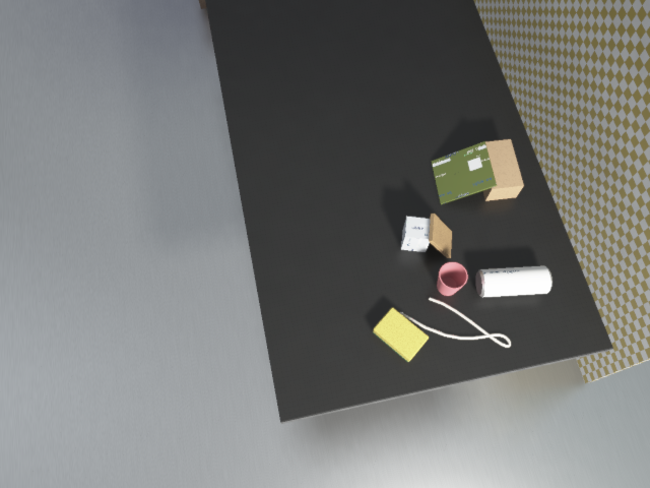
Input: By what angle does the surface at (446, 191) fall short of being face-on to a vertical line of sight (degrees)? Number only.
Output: 30
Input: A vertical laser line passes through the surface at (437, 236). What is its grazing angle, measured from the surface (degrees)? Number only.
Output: 35
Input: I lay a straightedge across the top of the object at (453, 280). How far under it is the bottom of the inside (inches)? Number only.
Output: 2.4
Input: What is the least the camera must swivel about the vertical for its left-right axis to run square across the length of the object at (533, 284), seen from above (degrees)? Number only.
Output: 87
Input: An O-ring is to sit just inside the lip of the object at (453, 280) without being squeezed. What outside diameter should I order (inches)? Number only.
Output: 2.0
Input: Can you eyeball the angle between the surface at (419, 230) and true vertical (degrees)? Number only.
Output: 90
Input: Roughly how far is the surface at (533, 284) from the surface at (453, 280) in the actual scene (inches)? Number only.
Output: 5.9
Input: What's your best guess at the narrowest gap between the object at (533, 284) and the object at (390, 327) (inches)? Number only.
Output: 5.3
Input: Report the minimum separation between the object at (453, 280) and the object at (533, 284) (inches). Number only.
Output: 1.2
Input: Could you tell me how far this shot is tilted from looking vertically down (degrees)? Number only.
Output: 22
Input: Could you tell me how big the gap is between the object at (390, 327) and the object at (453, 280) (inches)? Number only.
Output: 3.5
